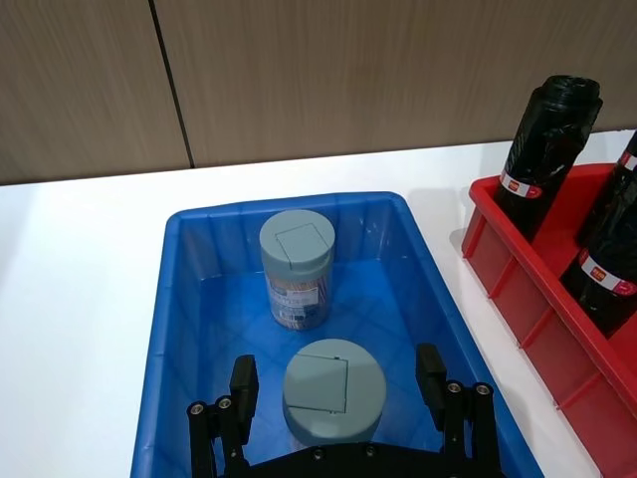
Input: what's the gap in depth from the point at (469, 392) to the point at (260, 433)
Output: 8.7 cm.
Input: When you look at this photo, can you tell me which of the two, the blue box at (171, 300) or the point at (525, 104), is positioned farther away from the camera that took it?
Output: The point at (525, 104).
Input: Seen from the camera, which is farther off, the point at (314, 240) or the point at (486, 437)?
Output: The point at (314, 240).
